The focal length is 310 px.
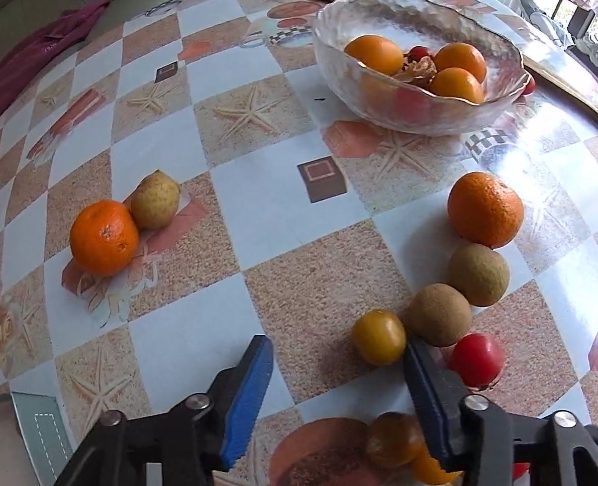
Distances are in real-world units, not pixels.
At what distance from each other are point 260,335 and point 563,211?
184 mm

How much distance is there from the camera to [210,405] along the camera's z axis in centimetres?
7.5

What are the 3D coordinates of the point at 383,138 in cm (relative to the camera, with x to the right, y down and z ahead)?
(4.6, -5.9, 16.3)

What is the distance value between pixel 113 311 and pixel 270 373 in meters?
0.090

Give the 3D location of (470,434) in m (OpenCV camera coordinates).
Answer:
(0.042, 0.048, 0.058)

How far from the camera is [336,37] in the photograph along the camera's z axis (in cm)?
16.5

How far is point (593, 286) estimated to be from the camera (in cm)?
11.6

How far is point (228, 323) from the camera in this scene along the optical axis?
5.15 inches

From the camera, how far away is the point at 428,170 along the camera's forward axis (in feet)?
0.500

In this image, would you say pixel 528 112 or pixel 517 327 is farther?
pixel 528 112

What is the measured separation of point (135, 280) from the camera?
14.3 cm

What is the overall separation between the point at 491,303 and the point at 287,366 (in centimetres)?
9.0

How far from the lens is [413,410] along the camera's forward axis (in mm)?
108

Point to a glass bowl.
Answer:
[500,85]

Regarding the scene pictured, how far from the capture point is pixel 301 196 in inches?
5.99

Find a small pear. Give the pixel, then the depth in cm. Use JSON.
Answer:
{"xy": [155, 200], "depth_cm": 13.6}

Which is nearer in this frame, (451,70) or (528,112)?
(451,70)

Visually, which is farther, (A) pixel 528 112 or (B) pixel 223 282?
(A) pixel 528 112

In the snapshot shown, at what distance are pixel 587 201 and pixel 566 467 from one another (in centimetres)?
18.4
